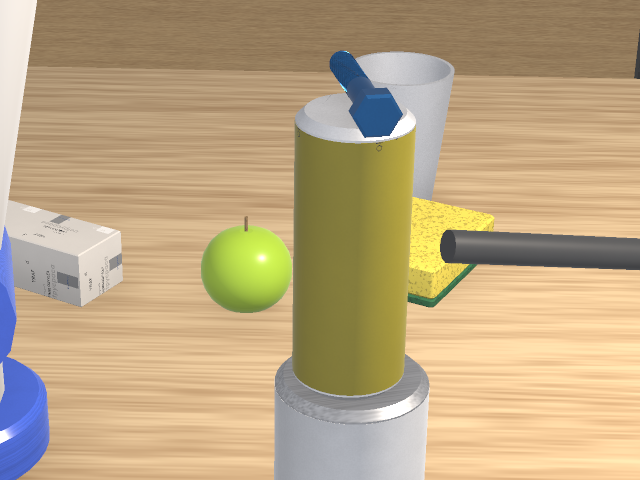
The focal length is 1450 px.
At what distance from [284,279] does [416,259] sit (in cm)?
9.5

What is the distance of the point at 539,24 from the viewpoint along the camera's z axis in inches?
176.03

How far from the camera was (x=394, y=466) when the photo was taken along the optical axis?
0.677m

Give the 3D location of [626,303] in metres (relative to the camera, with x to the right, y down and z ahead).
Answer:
(0.211, 0.044, 0.998)

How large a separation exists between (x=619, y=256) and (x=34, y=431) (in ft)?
1.326

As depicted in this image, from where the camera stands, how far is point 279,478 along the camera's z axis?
700 mm

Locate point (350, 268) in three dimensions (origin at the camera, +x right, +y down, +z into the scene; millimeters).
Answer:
(13, 13, 635)

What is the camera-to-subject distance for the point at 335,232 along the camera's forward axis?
0.629m

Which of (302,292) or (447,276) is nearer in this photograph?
(302,292)

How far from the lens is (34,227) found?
1.000m

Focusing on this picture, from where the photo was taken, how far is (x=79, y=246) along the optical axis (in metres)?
0.974

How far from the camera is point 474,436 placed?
2.769ft

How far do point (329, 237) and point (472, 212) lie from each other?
0.443m

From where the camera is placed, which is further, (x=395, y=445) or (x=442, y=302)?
(x=442, y=302)

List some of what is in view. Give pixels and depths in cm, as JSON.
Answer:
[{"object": "bolt", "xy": [366, 99], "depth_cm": 59.4}]

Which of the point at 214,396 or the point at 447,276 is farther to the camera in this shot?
the point at 447,276

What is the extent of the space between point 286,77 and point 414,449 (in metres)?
0.779

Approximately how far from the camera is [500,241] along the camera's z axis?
3.045ft
